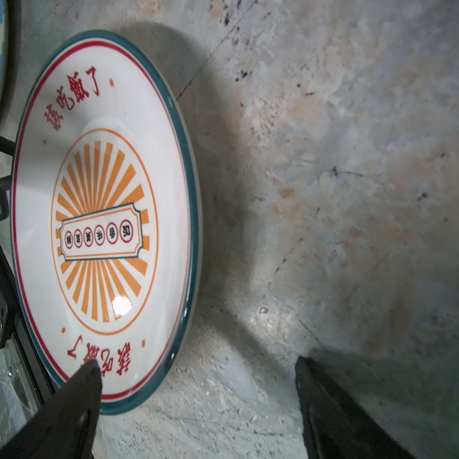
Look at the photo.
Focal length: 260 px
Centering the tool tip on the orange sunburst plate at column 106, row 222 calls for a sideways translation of 5 cm to the left.
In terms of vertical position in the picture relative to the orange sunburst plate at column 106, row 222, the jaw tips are further down.
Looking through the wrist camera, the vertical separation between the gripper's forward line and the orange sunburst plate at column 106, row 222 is 2 cm up.
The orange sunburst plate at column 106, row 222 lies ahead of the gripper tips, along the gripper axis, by 8 cm.
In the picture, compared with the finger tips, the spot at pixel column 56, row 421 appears lower.
